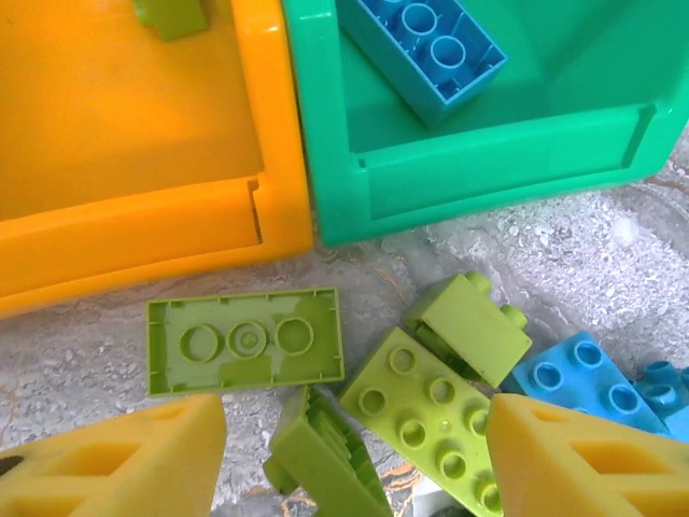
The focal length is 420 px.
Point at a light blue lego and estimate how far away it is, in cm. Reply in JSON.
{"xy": [426, 45], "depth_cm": 15.0}
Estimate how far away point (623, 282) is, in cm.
16.8
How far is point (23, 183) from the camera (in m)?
0.151
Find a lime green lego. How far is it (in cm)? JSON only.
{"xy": [405, 395], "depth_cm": 13.6}
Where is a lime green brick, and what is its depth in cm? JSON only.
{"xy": [477, 336], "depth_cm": 12.8}
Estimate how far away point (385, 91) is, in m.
0.170
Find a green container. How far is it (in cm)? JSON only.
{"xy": [371, 155], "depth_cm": 11.8}
